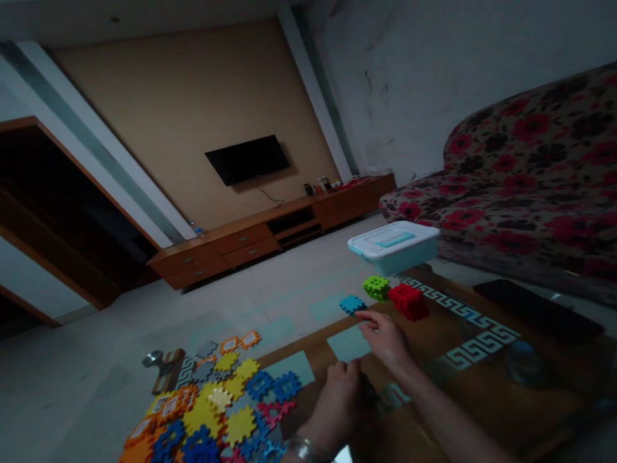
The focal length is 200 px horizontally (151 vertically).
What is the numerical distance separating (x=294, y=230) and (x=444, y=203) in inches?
49.56

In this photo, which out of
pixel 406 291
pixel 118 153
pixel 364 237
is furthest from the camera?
pixel 118 153

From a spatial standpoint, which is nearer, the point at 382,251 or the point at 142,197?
the point at 382,251

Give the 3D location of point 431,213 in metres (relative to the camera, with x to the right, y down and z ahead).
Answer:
(0.644, -0.125, 1.111)

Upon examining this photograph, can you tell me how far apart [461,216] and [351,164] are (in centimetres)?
187.0

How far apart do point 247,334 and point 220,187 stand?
1.839 metres

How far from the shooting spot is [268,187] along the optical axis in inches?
86.01

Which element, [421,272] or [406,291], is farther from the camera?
[421,272]

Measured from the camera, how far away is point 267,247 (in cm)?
199.2

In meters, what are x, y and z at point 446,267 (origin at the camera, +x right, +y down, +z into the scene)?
(0.763, 0.268, 1.185)

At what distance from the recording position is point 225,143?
1.826 metres

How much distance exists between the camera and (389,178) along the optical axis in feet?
7.659

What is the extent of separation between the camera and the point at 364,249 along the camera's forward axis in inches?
25.58

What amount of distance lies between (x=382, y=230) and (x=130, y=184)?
2.116 meters

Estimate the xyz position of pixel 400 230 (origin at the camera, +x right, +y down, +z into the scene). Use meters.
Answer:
(0.310, -0.004, 0.706)

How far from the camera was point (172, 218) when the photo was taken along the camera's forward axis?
6.378 feet

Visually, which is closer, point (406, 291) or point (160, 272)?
point (406, 291)

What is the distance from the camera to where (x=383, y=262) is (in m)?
0.613

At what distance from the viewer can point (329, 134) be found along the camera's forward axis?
223.9 centimetres

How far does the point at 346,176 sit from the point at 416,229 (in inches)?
82.58

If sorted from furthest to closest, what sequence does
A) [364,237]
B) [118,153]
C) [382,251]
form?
[118,153] > [364,237] > [382,251]

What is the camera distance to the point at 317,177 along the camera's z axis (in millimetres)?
2364

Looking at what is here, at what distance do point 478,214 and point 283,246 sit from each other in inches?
61.53
